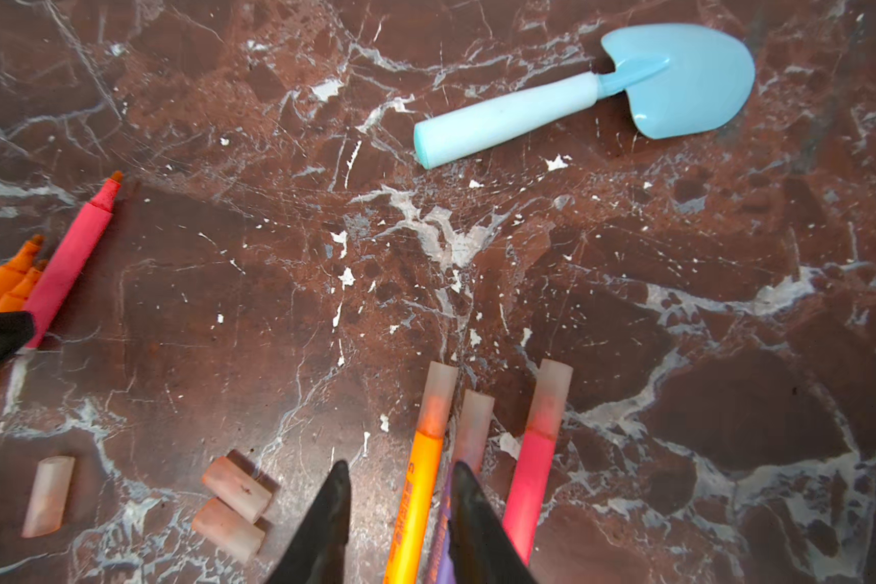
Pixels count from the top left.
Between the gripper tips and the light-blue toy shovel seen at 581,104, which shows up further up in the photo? the light-blue toy shovel seen at 581,104
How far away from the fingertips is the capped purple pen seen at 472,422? 9.6 cm
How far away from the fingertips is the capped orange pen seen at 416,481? 8.9 cm
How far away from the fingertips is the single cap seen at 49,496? 23.3 cm
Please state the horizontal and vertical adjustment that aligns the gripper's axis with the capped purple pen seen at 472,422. right by 4.2 cm, then down by 5.5 cm
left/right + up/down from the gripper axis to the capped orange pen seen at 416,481 right by 1.2 cm, then down by 7.3 cm
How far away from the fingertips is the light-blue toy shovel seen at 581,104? 20.3 cm
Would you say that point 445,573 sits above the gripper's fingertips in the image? no
